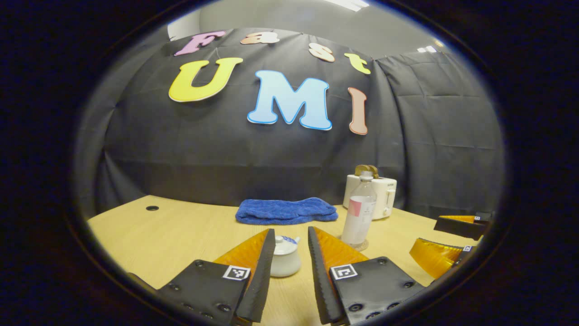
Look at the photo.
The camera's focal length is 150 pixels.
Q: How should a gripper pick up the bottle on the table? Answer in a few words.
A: Grip its sides gently, keeping it upright.
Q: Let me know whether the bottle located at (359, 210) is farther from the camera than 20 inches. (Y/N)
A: N
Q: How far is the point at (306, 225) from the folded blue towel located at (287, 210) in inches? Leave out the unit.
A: 3.6
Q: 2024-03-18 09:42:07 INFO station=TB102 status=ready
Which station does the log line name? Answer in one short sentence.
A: The log line names station TB102.
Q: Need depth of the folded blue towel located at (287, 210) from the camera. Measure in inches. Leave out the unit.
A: 19.4
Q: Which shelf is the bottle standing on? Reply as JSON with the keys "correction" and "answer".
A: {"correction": "The bottle is not on a shelf.", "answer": "It is standing on a table."}
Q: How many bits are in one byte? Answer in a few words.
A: Eight bits.
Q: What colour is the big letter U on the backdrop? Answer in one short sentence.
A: The letter U is yellow.
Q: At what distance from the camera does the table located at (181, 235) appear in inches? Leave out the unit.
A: 10.0
